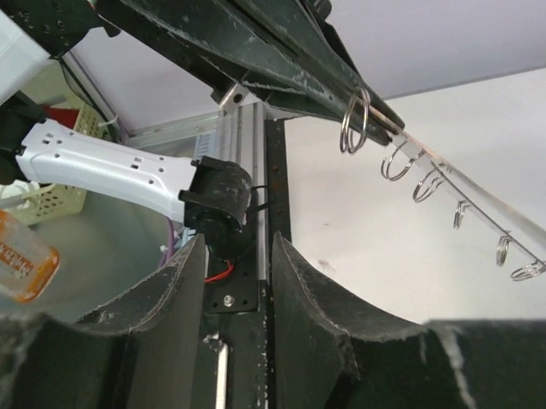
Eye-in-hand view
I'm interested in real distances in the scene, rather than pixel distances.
### Please compute the straight-line distance between the spot at (266,167) and the spot at (426,70).
33.1 cm.

### Please compute the straight-line distance between the spot at (371,169) and the spot at (81,149).
39.4 cm.

### Please compute the straight-line distance between the spot at (239,119) and the spot at (377,18).
28.1 cm.

### What's the z-distance of the spot at (371,169) from the camera?
56.0 cm.

### Depth estimate for the spot at (266,167), please.
61.0 cm.

### What's the range from the camera to the spot at (168,113)?
71.4 cm.

### I'd like the distance from the camera to the spot at (239,119).
69.2 cm.

